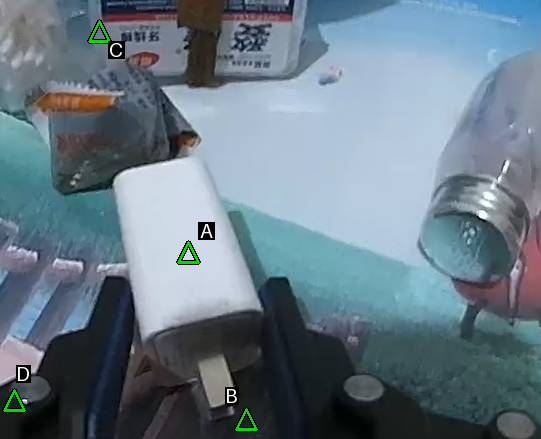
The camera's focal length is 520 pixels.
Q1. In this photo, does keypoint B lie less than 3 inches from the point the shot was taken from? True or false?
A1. False.

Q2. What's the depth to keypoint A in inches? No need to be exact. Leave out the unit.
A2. 4

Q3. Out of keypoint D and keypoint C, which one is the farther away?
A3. keypoint C

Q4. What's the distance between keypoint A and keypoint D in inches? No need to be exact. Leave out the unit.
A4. 2

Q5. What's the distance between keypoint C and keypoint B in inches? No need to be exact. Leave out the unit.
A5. 5

